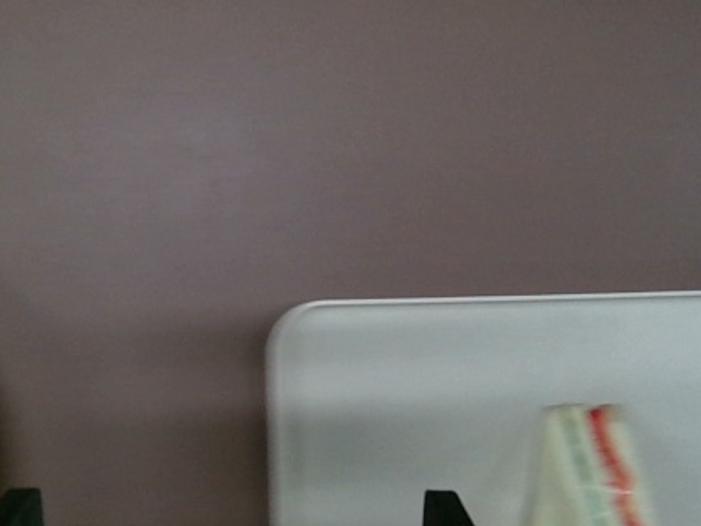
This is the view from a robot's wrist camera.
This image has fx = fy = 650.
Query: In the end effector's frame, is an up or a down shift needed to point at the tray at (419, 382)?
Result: down
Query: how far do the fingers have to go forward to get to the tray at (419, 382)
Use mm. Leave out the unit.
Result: 257
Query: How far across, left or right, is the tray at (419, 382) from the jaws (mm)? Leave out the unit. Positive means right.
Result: 100
